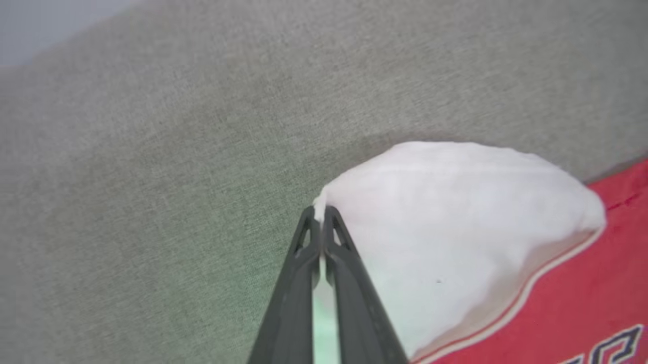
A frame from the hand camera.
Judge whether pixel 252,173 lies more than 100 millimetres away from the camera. Yes.
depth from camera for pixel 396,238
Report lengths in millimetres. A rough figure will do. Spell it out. One hundred forty-four millimetres.
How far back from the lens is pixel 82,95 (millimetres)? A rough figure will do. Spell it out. One hundred forty-three millimetres.
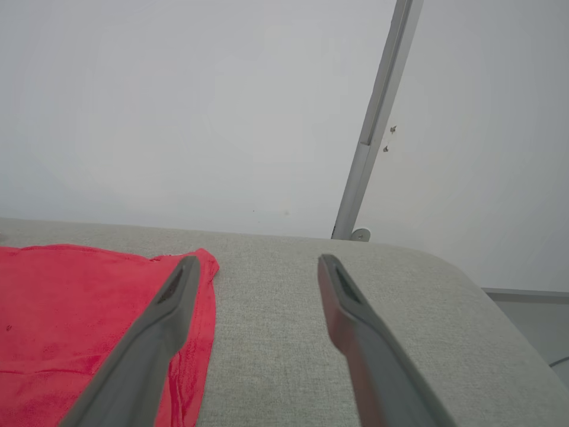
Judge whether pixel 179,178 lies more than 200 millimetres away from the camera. Yes.
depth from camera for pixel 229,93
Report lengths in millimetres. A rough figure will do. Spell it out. Four hundred seventy-eight millimetres.
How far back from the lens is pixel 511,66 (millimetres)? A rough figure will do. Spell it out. Five hundred fifty-six millimetres.
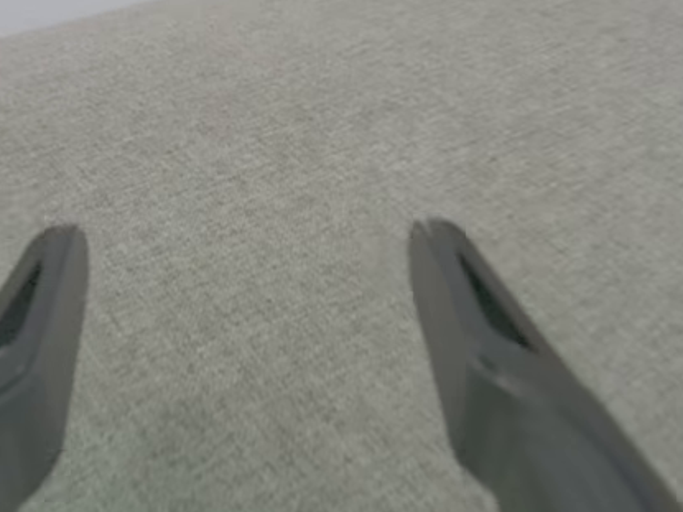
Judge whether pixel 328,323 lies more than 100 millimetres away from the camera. Yes.
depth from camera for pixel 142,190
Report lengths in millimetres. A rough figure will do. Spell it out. One hundred seventy-nine millimetres.
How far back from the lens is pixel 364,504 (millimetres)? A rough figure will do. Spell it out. One hundred thirty-five millimetres.
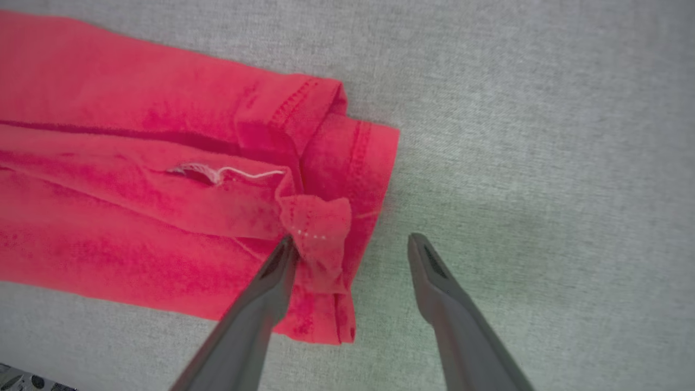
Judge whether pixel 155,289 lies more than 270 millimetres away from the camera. No.
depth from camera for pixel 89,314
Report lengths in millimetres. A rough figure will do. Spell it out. One hundred forty-four millimetres.
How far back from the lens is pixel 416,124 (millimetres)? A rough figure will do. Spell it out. One hundred twenty millimetres.
